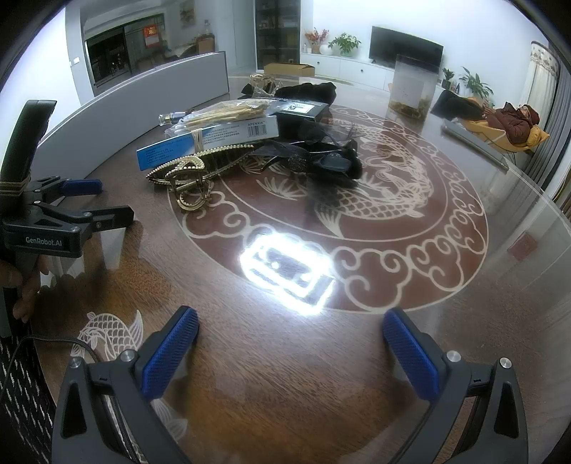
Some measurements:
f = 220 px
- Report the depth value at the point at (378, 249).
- 14.2 centimetres
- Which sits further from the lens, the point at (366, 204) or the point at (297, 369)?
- the point at (366, 204)
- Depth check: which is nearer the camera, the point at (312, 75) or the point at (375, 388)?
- the point at (375, 388)
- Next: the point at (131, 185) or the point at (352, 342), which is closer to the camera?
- the point at (352, 342)
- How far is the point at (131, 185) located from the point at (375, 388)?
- 28.1 centimetres
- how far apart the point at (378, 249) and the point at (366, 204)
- 4.4 centimetres
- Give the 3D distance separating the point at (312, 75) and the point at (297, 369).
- 318.3 centimetres
